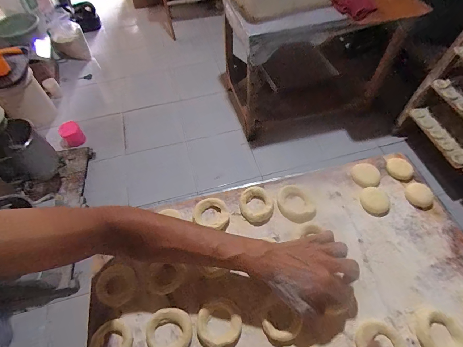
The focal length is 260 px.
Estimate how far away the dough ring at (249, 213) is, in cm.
46.9
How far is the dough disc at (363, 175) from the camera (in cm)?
49.6
